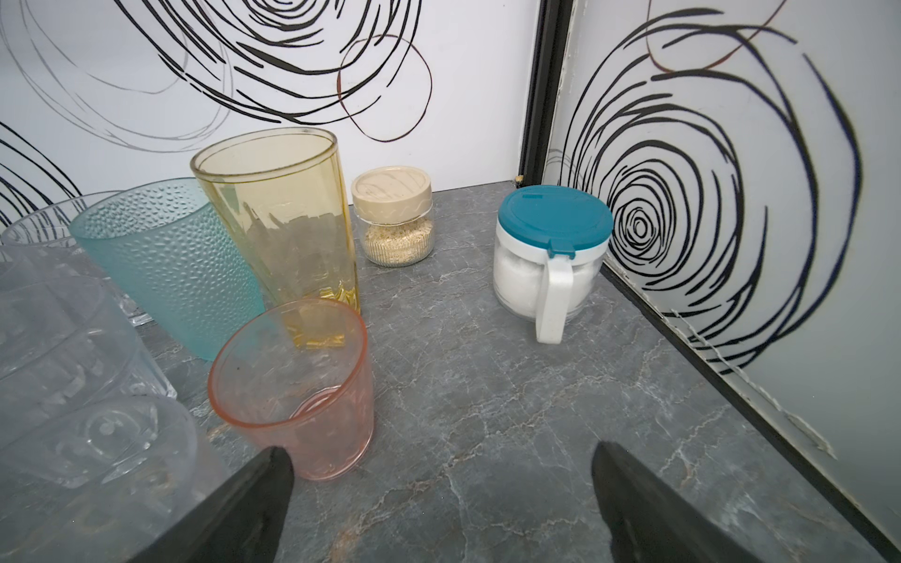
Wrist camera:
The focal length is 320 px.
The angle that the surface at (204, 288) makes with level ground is 83 deg.
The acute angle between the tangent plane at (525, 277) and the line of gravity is 1 deg.
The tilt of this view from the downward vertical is 50 deg.
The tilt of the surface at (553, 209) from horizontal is 2 deg.
